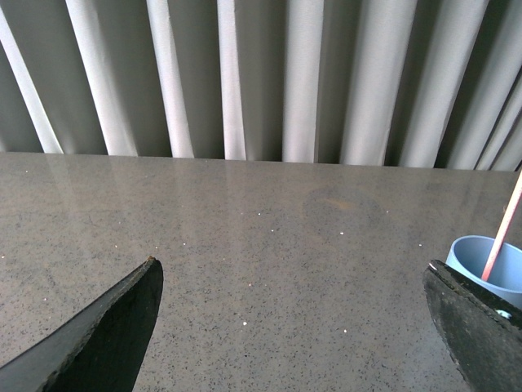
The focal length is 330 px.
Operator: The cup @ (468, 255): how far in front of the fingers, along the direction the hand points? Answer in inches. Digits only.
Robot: 7.6
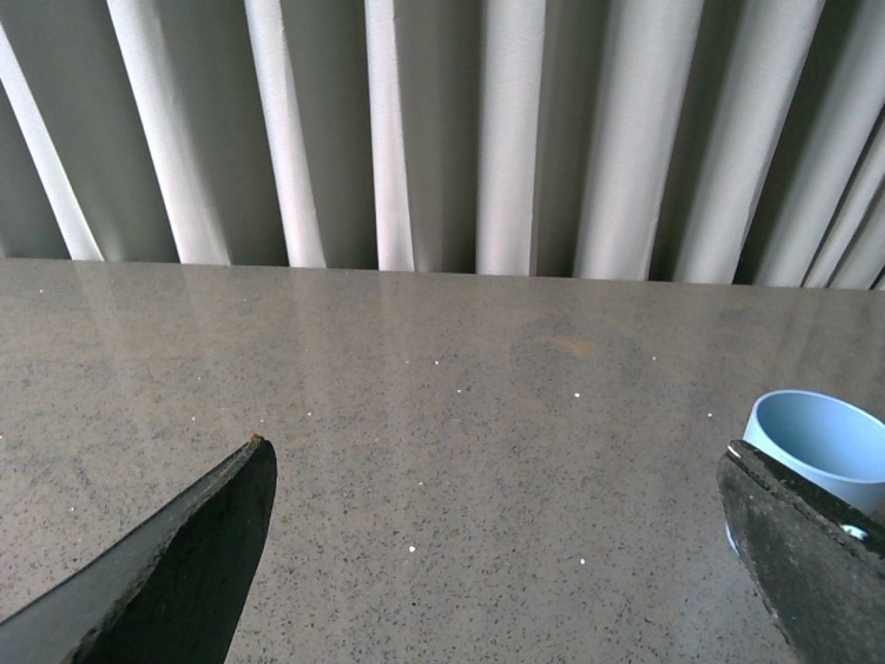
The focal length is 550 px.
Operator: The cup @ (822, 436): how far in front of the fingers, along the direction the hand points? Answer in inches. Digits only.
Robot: 7.4
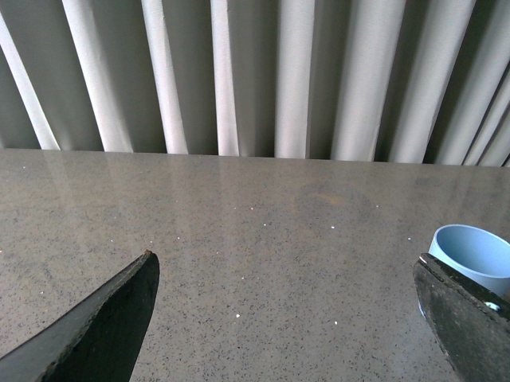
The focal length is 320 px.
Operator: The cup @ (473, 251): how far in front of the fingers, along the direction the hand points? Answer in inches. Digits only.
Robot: 7.4
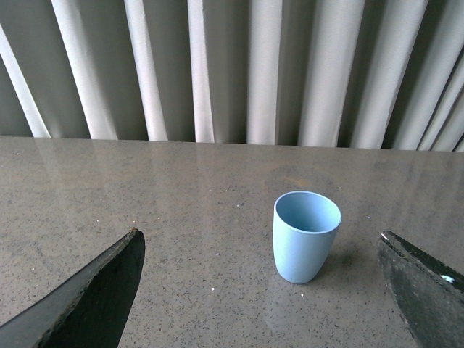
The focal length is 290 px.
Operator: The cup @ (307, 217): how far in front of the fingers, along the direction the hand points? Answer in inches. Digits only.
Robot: 9.0
